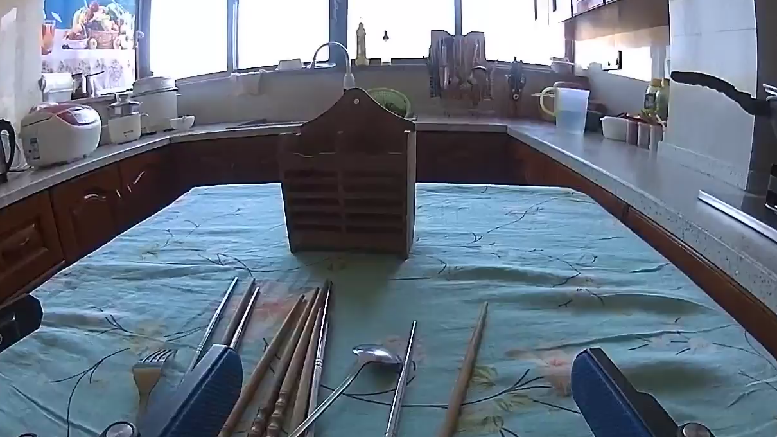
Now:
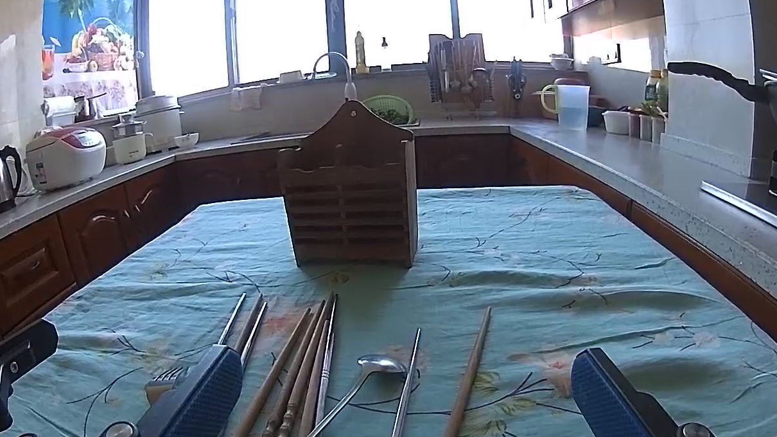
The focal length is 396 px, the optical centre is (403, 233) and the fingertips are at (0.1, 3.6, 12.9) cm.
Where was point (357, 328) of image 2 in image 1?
[352, 317]
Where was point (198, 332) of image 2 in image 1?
[188, 314]
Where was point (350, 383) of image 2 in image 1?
[345, 372]
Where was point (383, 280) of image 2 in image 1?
[379, 270]
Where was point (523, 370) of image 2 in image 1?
[520, 366]
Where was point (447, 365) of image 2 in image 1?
[444, 358]
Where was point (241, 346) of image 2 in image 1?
[231, 331]
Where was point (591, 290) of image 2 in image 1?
[588, 290]
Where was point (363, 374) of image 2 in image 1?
[358, 364]
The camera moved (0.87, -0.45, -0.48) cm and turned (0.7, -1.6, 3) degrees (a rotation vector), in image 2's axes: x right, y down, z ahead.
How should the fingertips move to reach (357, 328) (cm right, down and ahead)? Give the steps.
Match in image 1: (352, 317)
Lens distortion: small
With the camera's turn undone = (352, 317) rotated by (-0.7, 1.6, -3) degrees = (368, 324)
Parallax in x = 368 - 357 = 11 px
Pixels from centre = 368 - 403 = -35 px
Depth = (focal length · move right - pixels from centre · move ahead) / parallax = (396 · 0.87 - (-35) · (-0.48)) / 11 = (344.52 - 16.8) / 11 = 327.72 / 11 = 29.8 cm
Right of the camera ≈ -3.6 cm
Down from the camera ≈ 7.4 cm
From the fingertips = (right, down, depth) - fingertips = (-3.6, 7.4, 29.8) - (0.1, 3.6, 12.9) = (-3.7, 3.8, 16.9) cm
Would closing now pinch that exact spot? no
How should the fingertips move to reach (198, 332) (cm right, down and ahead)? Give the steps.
Match in image 1: (188, 314)
Lens distortion: too large to triangulate
Depth ≈ 30.0 cm
Right of the camera ≈ -17.7 cm
Down from the camera ≈ 8.5 cm
From the fingertips = (right, down, depth) - fingertips = (-17.7, 8.5, 30.0) - (0.1, 3.6, 12.9) = (-17.8, 4.9, 17.1) cm
Would closing now pinch that exact spot? no
